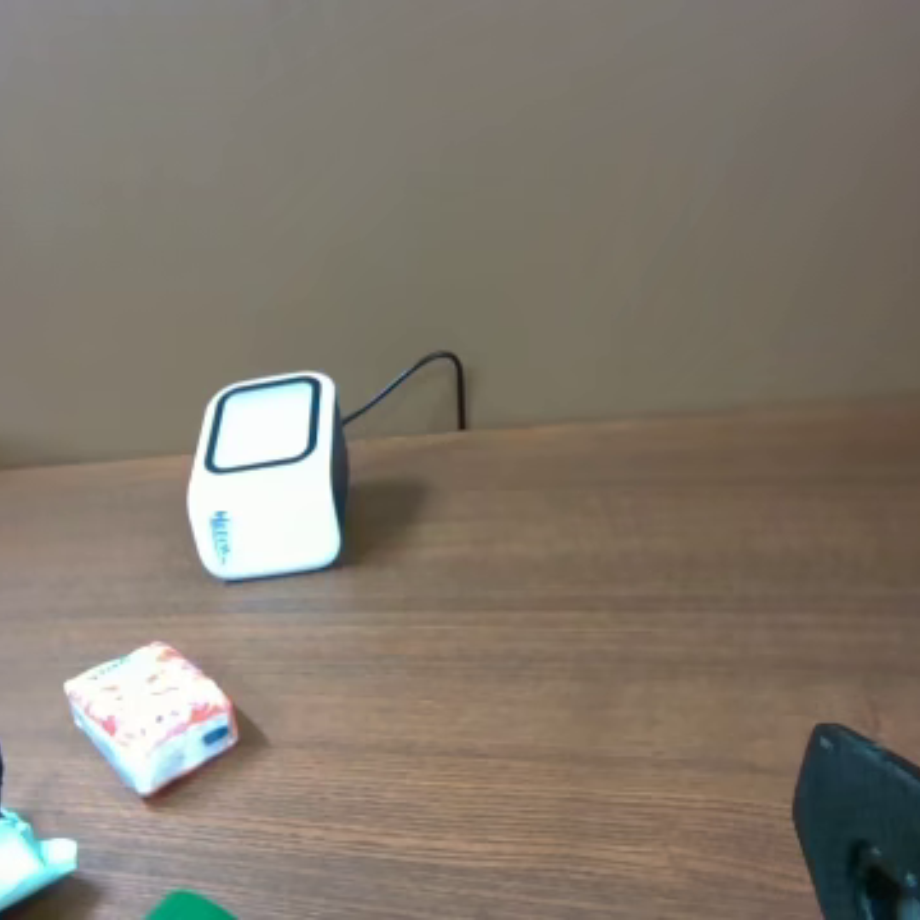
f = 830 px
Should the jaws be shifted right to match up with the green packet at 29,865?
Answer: no
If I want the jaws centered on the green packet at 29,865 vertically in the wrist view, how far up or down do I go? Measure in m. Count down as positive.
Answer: +0.195
